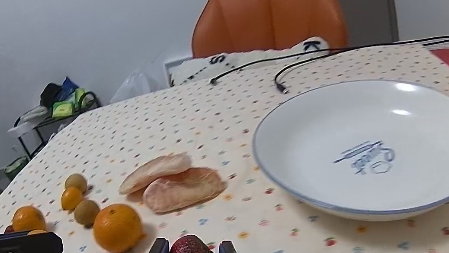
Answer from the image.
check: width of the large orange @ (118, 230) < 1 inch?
no
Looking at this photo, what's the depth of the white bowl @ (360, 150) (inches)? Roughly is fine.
11
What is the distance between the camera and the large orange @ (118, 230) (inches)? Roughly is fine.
10
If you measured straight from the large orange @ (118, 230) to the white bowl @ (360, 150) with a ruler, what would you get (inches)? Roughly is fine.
9
